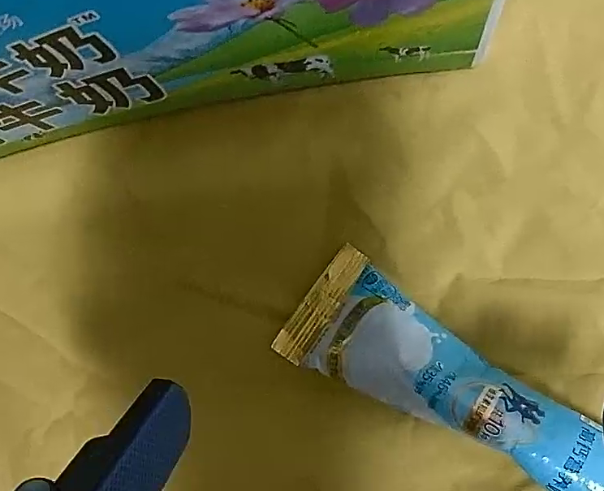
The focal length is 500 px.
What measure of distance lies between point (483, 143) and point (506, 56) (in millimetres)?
36

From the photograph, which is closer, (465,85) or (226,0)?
(226,0)

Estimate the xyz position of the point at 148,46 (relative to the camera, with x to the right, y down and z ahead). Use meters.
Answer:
(-0.044, -0.053, 0.127)

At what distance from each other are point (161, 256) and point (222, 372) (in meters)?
0.047

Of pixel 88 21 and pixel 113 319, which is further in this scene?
pixel 113 319

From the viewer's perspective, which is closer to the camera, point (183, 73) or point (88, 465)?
point (88, 465)

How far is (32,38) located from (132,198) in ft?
0.274

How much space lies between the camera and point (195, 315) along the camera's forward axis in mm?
176

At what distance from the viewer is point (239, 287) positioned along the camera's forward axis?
175 millimetres

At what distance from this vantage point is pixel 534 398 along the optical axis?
5.33 inches

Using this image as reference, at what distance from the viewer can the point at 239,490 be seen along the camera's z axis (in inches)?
6.45

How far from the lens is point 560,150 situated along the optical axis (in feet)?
0.515

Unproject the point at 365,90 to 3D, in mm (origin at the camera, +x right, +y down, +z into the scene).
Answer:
(21, -55, 171)

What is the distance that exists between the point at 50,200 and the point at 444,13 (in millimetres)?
165

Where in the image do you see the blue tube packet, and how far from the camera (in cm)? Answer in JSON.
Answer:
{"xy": [481, 406], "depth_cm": 13.4}

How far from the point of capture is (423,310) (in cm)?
16.1

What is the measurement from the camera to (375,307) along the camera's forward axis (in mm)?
158

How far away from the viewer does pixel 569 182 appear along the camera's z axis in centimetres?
15.5
